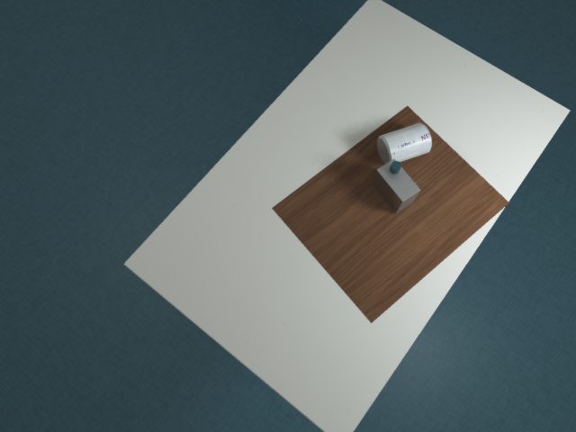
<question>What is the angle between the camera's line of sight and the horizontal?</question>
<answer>70 deg</answer>
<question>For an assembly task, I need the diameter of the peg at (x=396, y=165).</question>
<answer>2.3 centimeters</answer>
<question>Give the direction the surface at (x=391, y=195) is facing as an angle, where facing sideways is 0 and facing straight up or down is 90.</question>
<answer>1 deg</answer>
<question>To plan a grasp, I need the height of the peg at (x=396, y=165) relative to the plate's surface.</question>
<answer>2.1 centimeters</answer>
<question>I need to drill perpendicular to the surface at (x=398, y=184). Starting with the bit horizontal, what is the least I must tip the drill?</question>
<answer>90 deg</answer>
